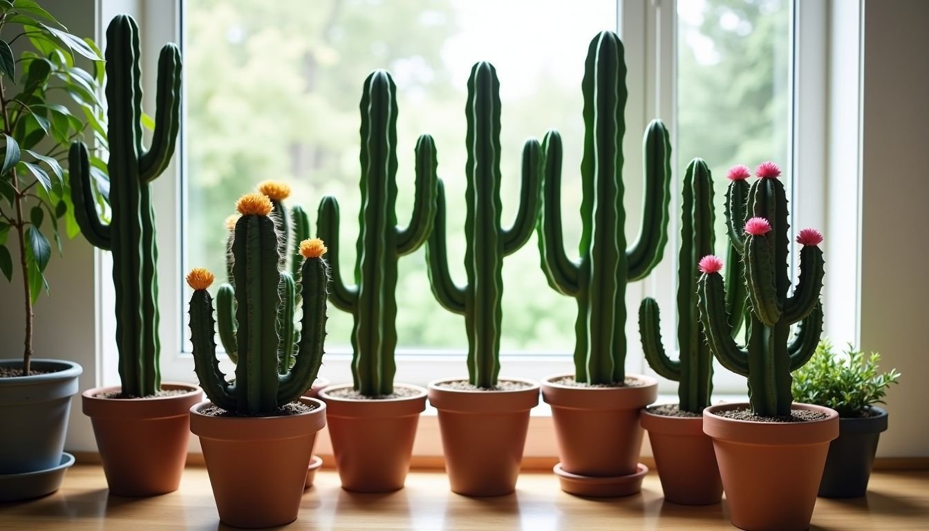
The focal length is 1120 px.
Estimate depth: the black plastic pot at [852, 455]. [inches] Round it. around 61in
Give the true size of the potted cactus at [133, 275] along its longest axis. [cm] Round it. around 68cm
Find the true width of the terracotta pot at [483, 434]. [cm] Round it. around 15cm
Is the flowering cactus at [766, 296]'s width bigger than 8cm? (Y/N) Y
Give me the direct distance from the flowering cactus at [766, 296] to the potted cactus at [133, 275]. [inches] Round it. around 34in
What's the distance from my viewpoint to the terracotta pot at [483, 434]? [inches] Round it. around 62in
